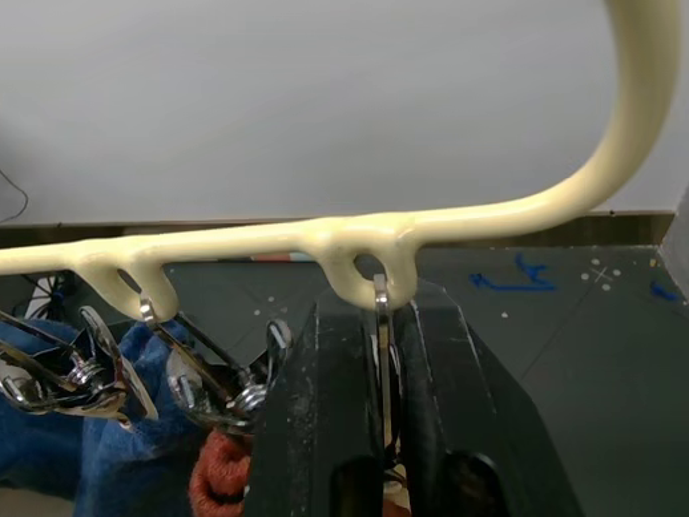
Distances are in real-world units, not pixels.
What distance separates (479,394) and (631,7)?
5.0 centimetres

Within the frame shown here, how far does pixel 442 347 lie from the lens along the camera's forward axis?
0.07 metres

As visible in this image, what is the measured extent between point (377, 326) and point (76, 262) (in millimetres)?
54

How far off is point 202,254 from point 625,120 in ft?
0.21

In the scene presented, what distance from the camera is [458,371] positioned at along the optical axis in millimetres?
69

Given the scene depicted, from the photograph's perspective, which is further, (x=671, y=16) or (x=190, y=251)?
(x=190, y=251)

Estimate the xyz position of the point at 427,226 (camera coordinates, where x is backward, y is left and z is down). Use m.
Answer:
(-0.075, -0.012, -0.005)

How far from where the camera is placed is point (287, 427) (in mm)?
63

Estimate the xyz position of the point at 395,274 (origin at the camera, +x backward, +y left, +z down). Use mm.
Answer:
(-78, -8, 2)

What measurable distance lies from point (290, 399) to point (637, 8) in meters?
0.06

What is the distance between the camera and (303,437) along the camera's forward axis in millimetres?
61

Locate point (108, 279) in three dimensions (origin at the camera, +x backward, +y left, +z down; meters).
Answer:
(-0.089, 0.041, 0.004)

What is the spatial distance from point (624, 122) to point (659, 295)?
1009mm

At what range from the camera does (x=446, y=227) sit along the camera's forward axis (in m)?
0.07

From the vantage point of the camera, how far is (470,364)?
0.07 metres

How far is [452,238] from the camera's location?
2.97 inches

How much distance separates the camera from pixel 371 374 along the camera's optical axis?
0.07m

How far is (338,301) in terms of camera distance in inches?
3.25
